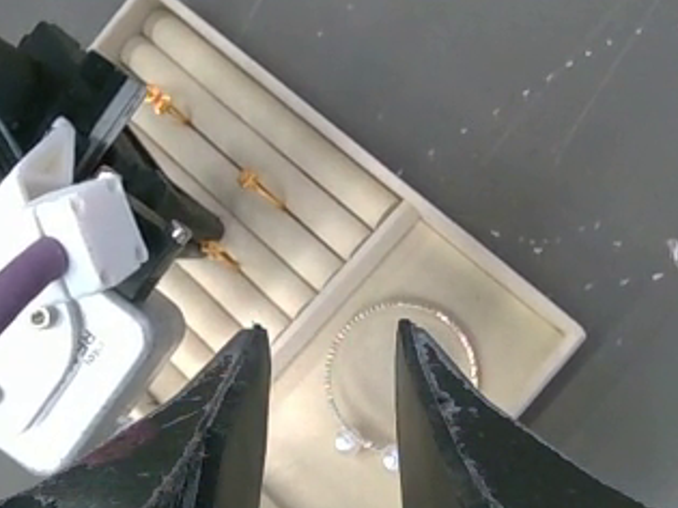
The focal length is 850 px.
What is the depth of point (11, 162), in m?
0.220
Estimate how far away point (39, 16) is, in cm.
39.8
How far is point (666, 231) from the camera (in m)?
0.308
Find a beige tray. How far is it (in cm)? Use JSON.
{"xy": [356, 242], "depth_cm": 32.7}
